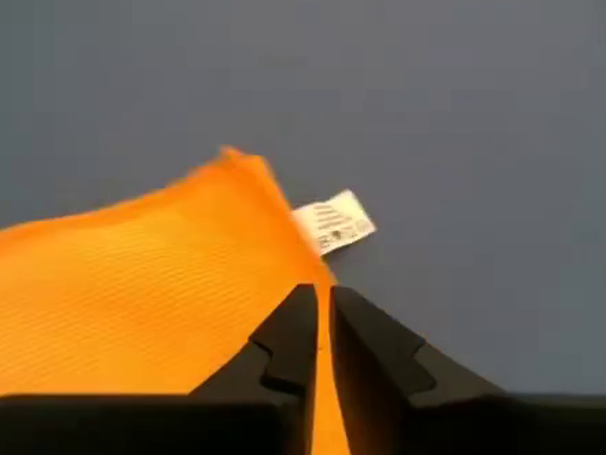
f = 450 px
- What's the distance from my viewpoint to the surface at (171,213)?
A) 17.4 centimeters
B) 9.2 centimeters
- A)
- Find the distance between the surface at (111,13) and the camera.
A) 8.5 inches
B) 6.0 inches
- A)
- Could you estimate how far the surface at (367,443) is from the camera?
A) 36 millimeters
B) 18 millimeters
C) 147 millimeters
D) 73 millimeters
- D)
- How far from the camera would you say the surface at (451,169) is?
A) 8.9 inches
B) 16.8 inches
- A)
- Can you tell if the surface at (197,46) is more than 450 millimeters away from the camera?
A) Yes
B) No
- B)
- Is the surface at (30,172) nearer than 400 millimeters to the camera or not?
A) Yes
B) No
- A)
